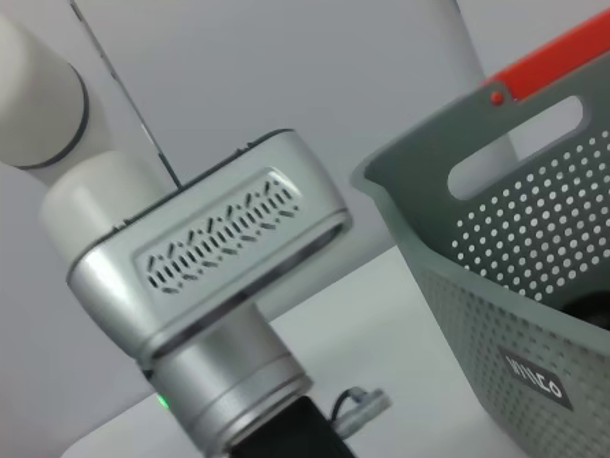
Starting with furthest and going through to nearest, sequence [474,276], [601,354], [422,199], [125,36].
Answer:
1. [125,36]
2. [422,199]
3. [474,276]
4. [601,354]

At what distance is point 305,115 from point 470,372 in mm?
388

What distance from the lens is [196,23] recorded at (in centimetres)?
78.6

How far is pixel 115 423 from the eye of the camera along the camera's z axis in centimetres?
82.3

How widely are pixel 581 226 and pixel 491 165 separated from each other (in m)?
0.326

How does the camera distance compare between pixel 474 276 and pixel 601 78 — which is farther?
pixel 601 78

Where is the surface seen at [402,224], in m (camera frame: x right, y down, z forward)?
(0.056, -0.003, 0.485)

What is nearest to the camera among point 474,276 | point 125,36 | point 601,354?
point 601,354

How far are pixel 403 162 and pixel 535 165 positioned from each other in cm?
10.0

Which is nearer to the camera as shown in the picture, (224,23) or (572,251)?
(572,251)

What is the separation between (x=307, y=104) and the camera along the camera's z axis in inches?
32.99

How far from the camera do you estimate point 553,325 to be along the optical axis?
35.3 centimetres

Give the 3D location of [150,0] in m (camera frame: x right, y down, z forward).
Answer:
(-0.142, -0.208, 0.767)

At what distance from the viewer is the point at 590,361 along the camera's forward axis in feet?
1.139

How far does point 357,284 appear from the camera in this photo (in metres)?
0.843

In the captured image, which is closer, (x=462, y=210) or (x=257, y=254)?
(x=257, y=254)

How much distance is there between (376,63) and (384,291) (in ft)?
0.764

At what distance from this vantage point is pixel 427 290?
19.63 inches

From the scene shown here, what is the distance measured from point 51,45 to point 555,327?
1.807 feet

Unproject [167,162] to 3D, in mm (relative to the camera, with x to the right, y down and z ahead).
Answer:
(-132, -64, 801)

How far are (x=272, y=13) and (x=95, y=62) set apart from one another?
0.176 m

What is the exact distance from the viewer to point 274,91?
0.823 m

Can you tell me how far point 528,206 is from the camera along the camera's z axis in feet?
1.926
